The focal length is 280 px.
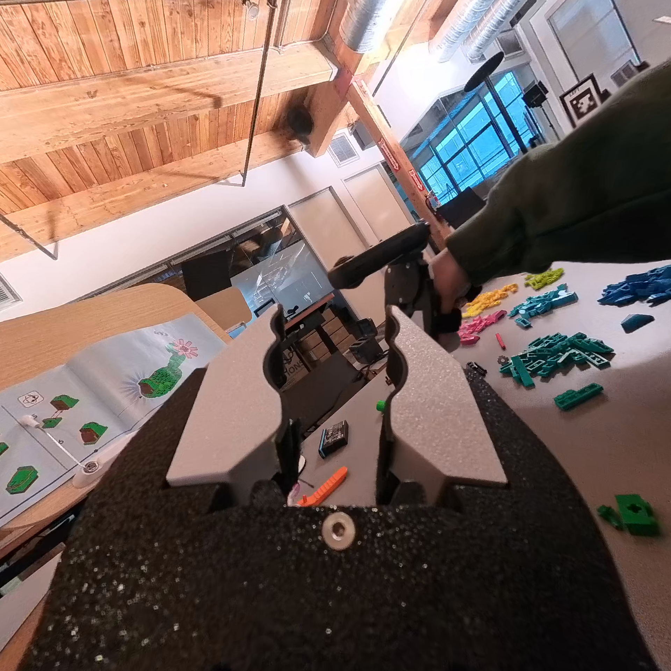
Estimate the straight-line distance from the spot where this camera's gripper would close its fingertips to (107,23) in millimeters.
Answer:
3449

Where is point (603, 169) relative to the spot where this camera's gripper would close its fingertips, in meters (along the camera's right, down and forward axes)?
(0.194, -0.105, 0.052)

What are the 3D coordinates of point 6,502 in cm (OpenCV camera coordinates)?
(-30.6, 15.6, 26.2)

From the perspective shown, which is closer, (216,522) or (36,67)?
(216,522)

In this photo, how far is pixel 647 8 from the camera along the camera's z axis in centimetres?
433.9

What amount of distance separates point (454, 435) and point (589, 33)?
8310 mm

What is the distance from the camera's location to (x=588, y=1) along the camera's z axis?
4679 millimetres

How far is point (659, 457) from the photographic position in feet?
0.511

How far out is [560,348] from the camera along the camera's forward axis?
27.9cm

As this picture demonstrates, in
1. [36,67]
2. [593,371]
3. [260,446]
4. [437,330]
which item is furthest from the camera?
[36,67]

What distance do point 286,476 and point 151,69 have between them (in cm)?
373.3

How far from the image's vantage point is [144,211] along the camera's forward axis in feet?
11.668

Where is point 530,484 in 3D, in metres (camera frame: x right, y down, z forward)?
(0.042, 0.032, 0.061)

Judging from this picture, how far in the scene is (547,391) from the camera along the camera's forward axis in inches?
9.81

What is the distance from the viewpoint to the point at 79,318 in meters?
0.399

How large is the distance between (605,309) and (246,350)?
1.263 feet

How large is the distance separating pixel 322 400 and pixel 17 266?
4.201m

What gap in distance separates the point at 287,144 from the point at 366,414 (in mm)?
5103

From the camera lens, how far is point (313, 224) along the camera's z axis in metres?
4.554

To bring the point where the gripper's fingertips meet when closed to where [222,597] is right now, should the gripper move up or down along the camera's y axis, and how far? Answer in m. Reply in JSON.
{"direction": "down", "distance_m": 0.054}

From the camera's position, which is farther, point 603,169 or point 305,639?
point 603,169

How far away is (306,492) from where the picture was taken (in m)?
0.332

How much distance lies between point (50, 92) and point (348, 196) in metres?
3.639

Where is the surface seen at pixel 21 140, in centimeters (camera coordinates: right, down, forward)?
(-234.5, -145.6, 210.0)

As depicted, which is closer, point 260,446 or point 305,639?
point 305,639

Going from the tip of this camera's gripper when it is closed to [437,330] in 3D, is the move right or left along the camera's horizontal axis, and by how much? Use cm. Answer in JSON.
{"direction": "right", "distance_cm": 11.1}

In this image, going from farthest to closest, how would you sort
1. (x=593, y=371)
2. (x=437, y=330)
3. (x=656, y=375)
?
(x=437, y=330)
(x=593, y=371)
(x=656, y=375)
